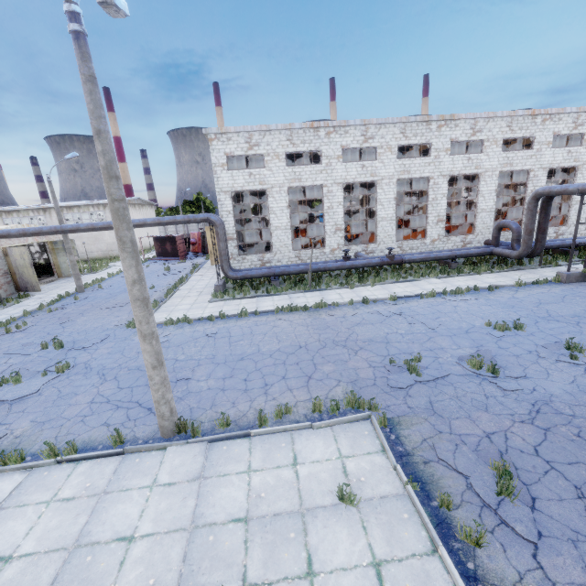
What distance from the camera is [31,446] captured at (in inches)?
294

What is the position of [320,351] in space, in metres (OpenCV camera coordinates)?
(1.06, 2.22, 11.16)

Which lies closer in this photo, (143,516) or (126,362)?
(143,516)

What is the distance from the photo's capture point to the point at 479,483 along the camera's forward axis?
5.55m

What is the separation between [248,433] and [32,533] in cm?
420

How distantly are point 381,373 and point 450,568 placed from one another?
540cm

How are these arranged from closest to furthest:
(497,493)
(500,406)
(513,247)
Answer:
(497,493)
(500,406)
(513,247)

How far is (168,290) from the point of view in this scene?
2086cm

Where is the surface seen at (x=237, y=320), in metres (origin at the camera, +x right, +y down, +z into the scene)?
(-2.85, 1.39, 15.08)

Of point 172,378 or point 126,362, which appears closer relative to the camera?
point 172,378

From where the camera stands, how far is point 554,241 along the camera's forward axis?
23.3 metres

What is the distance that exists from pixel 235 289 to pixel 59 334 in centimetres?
1002

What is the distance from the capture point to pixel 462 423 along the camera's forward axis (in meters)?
7.09

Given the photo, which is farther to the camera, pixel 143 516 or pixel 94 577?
pixel 143 516

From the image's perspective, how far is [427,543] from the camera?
4.70 metres

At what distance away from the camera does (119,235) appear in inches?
238

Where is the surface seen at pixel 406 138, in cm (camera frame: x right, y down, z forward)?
(899, -1226, 2328)

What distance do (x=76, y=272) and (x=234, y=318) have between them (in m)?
16.6

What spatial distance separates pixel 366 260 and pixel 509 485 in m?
17.0

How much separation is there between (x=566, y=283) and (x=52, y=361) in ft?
85.2

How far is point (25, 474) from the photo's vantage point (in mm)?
6609

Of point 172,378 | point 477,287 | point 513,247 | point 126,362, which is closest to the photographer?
point 172,378

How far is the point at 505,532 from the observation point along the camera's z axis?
4.76 m
